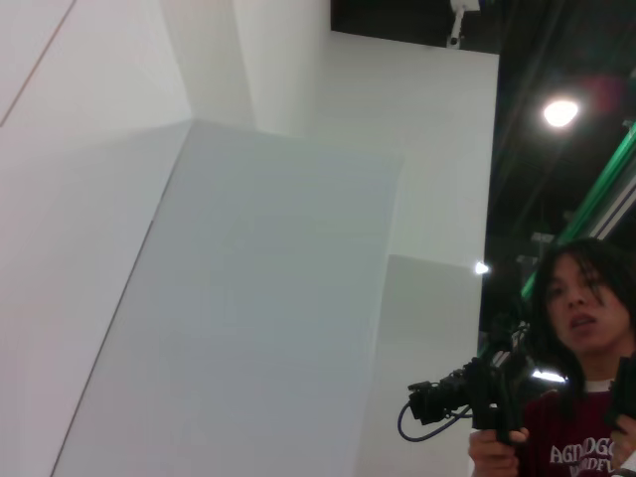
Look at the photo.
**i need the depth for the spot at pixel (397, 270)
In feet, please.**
approximately 5.9ft

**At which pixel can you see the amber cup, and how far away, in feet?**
I don't see the amber cup anywhere in the frame.

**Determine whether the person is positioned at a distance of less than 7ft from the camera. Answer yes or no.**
yes

